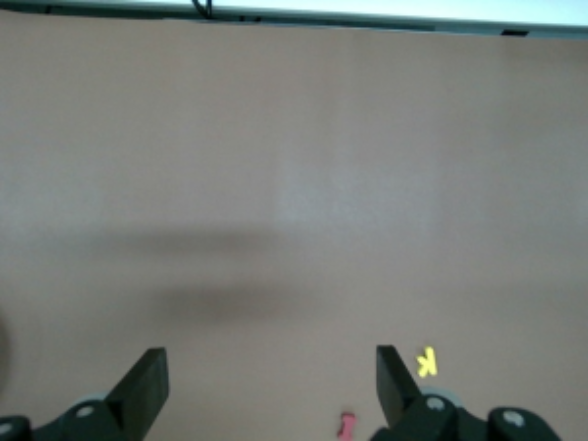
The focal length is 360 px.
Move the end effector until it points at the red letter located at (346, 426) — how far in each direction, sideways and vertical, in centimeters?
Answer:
7 cm right, 21 cm down
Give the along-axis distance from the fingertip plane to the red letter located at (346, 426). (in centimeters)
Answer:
About 23 cm
